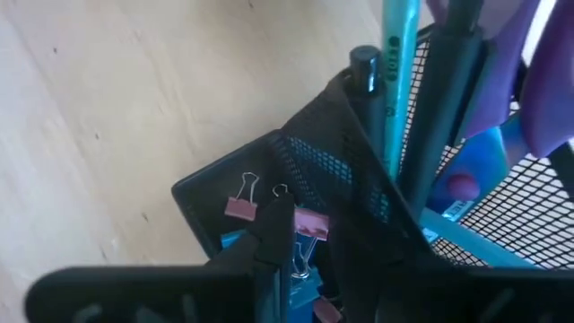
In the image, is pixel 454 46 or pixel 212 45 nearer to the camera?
pixel 454 46

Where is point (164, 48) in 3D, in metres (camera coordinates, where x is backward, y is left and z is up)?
(-0.154, 0.066, 0.061)

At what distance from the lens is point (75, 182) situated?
0.446ft

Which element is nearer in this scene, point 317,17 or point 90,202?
point 90,202

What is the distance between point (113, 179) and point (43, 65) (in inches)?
2.56

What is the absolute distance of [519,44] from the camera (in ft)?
0.210

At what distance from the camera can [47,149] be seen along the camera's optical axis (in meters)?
0.135

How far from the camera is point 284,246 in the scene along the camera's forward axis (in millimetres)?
67

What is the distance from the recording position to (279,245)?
0.065 metres

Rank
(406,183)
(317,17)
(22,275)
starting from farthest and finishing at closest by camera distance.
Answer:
(317,17), (22,275), (406,183)

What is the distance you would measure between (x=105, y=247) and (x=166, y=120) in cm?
6.8

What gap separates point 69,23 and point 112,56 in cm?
2.6

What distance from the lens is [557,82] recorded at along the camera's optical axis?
0.069 metres

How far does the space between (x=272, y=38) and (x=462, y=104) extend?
12.5cm

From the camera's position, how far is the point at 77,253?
132 mm

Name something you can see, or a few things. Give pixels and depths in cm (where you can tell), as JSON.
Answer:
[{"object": "organizer", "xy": [216, 192], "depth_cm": 15.0}, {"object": "pink clip", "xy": [309, 225]}]

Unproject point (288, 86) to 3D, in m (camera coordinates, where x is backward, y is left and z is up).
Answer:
(-0.168, 0.000, 0.044)

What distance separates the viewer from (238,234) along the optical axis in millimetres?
148
